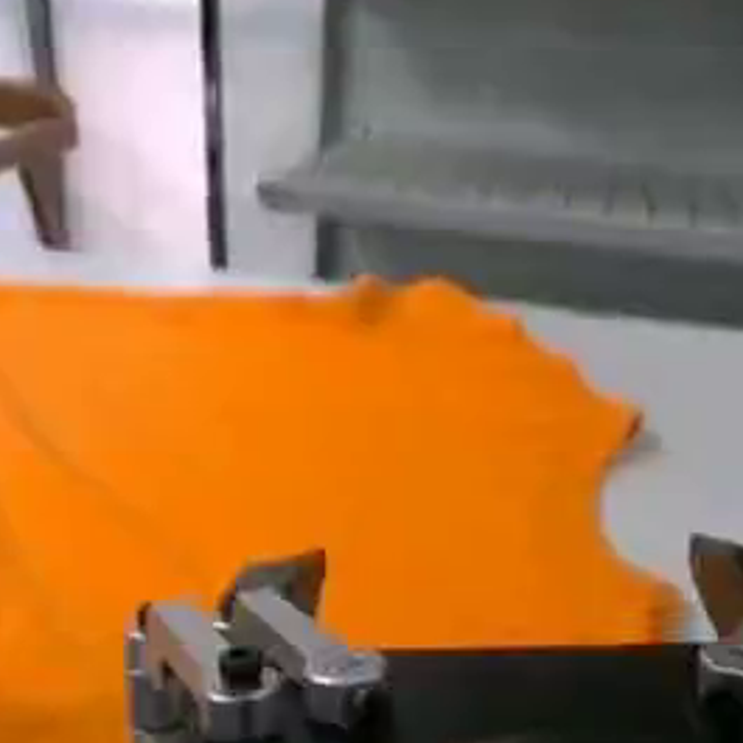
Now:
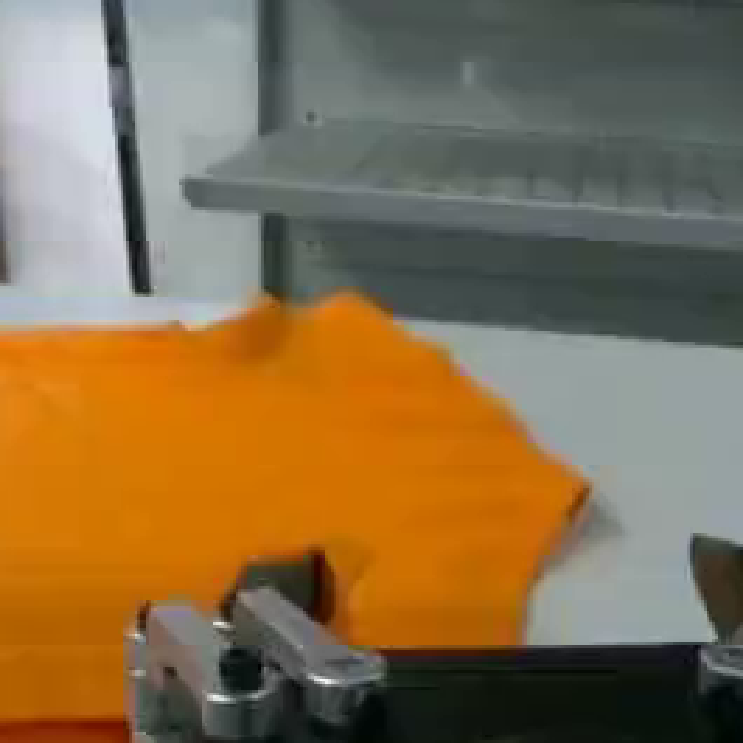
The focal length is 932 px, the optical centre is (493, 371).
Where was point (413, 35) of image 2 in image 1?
[464, 60]
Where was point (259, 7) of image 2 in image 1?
[325, 32]
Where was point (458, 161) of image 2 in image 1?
[502, 176]
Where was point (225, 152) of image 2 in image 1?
[289, 160]
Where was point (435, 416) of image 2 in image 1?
[514, 370]
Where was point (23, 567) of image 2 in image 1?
[223, 454]
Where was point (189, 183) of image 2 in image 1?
[262, 186]
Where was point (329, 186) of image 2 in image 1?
[388, 194]
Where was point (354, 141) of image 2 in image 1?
[407, 155]
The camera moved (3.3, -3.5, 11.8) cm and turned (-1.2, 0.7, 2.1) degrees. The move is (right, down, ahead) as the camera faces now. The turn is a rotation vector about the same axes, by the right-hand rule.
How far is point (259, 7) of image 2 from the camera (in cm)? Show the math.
In image 1: (325, 32)
Lens distortion: small
Without the rotation = (325, 32) rotated by (1.2, -0.7, -2.1) degrees = (299, 16)
Parallax in x = 299 - 259 = 40 px
Pixels from centre = 299 - 493 = -194 px
Depth = (focal length * move right - pixels from centre * move ahead) / parallax = (932 * 3.3 - (-194) * 11.8) / 40 = (3075.6 - (-2289.2)) / 40 = 5364.8 / 40 = 134.1 cm
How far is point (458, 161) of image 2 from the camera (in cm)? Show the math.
In image 1: (502, 176)
Lens distortion: small
Without the rotation = (502, 176) rotated by (1.2, -0.7, -2.1) degrees = (483, 156)
Parallax in x = 483 - 458 = 25 px
Pixels from centre = 483 - 493 = -10 px
Depth = (focal length * move right - pixels from centre * move ahead) / parallax = (932 * 3.3 - (-10) * 11.8) / 25 = (3075.6 - (-118)) / 25 = 3193.6 / 25 = 127.7 cm
